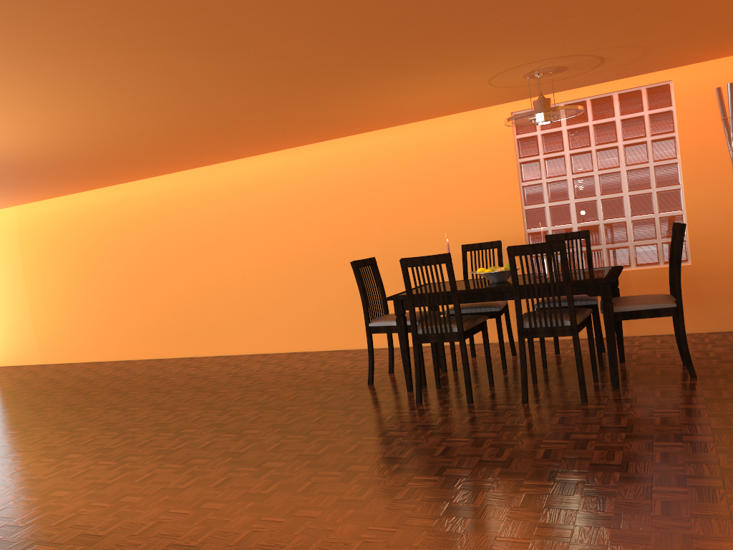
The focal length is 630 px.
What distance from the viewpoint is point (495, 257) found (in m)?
4.86

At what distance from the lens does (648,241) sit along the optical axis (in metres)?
4.43

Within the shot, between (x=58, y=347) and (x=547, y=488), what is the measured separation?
627cm

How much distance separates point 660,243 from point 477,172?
1393mm

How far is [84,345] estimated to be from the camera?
22.4 ft

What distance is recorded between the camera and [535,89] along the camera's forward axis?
3.95 m

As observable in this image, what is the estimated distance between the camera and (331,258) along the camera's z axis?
5.46 m

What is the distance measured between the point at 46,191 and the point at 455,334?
419 centimetres

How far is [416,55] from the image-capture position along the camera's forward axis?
2.85 meters

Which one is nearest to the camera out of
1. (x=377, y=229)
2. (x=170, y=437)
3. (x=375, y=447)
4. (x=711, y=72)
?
(x=375, y=447)

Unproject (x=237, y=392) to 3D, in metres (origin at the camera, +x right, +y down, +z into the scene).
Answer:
(-0.88, 0.81, 4.34)

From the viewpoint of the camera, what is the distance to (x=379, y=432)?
3040 millimetres

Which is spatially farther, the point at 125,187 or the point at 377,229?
the point at 125,187

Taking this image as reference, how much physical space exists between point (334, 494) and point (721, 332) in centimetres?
316

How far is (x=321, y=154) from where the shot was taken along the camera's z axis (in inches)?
212

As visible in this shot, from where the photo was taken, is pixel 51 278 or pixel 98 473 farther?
pixel 51 278

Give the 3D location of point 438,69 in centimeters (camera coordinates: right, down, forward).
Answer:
(36, -102, 314)

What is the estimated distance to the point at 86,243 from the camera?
6.65m

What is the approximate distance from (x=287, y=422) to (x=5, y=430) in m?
2.05

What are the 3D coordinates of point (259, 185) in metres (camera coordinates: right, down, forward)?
(-0.96, -0.80, 5.68)

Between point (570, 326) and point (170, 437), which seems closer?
point (570, 326)

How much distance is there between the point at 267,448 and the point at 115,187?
431cm

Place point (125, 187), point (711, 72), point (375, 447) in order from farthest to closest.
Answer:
point (125, 187) > point (711, 72) > point (375, 447)
